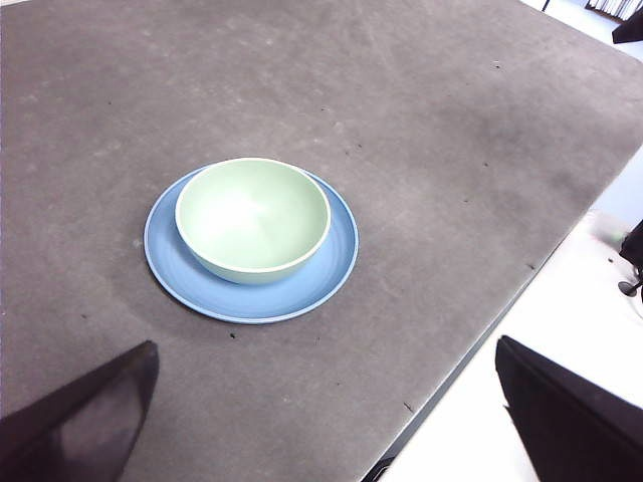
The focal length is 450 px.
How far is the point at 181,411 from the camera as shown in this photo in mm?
351

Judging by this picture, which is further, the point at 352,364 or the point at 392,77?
the point at 392,77

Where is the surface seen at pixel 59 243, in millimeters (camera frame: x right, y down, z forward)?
(-251, 2, 429)

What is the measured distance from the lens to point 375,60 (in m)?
0.718

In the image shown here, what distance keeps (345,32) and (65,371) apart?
0.647 meters

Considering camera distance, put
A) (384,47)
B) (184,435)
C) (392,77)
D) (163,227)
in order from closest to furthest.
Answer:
1. (184,435)
2. (163,227)
3. (392,77)
4. (384,47)

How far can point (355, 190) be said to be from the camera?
1.735 feet

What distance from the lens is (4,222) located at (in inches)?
17.08

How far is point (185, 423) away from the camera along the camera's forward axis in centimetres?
34.6

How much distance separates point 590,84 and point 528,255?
1.446ft

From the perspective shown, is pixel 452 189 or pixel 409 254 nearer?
pixel 409 254

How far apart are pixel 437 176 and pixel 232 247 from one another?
0.893 feet

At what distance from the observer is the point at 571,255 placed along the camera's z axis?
511 mm

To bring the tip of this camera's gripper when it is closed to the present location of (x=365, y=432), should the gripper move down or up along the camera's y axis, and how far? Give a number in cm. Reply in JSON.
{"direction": "down", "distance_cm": 12.1}

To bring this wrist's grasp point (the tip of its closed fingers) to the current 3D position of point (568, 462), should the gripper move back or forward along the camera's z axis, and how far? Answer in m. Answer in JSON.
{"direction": "back", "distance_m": 0.032}

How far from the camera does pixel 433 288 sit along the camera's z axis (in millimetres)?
458

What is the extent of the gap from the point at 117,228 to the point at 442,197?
0.358 meters

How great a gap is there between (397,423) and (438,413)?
0.038 meters

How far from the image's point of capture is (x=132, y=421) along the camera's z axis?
0.108m

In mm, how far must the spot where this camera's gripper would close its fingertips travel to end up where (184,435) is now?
268

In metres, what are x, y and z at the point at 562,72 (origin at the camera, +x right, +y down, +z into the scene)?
(0.396, -0.288, 0.780)

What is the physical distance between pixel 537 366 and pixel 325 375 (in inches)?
11.80

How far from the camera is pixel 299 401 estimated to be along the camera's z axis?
0.368 metres

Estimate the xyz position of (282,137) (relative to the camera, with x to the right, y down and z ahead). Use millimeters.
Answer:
(-58, -131, 569)

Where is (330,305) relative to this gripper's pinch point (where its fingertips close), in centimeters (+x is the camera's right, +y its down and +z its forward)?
(0.0, 3.1, 30.6)

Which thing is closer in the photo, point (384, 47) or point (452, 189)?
point (452, 189)

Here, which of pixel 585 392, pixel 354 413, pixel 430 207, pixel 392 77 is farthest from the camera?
pixel 392 77
